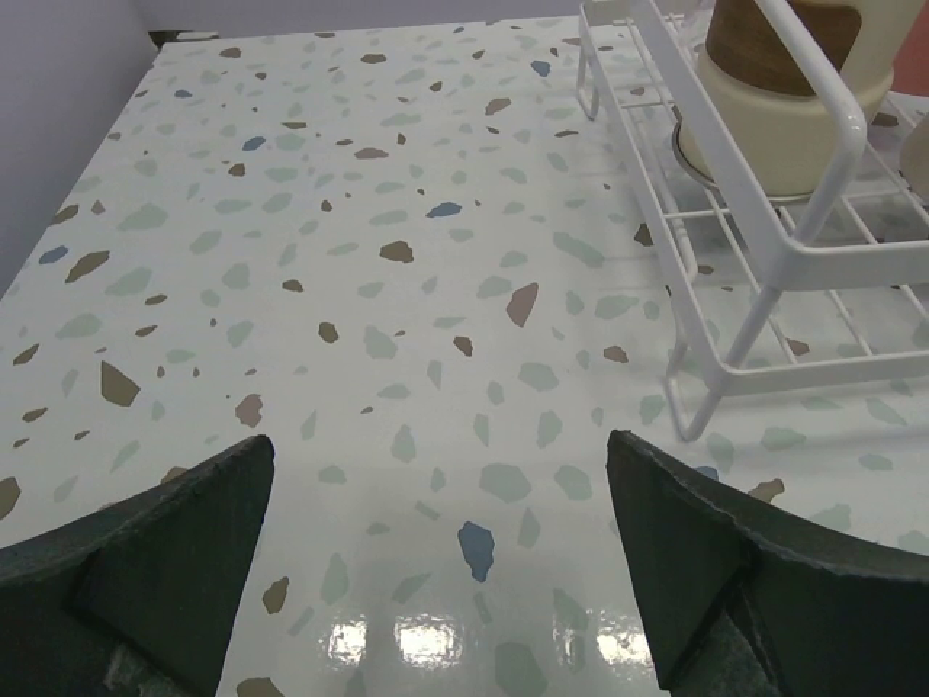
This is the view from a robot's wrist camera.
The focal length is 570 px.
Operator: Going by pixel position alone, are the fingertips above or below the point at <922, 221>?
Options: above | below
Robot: below
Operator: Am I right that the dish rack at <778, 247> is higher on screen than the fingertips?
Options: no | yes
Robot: yes
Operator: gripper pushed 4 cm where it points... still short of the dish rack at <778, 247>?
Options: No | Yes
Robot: No
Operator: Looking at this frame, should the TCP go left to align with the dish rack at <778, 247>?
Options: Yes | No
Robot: No
